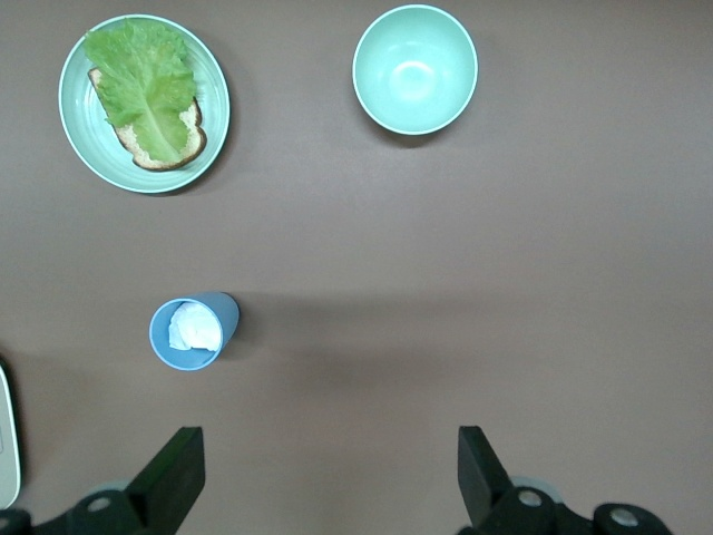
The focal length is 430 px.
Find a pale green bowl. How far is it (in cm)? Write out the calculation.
Location: (414, 69)
Edge pixels: (352, 69), (477, 69)
Size in the image = 477 - 352 = 125 px
Physical size ~ 13.7 cm
Distance = focal length * physical size / size in the image = 430 * 13.7 / 125 = 47.1 cm
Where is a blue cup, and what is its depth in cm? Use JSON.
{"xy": [221, 305], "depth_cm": 49.7}
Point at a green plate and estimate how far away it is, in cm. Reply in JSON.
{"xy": [93, 138], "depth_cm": 51.8}
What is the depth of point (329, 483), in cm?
59.4
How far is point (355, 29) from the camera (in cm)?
51.1
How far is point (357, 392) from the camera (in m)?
0.575
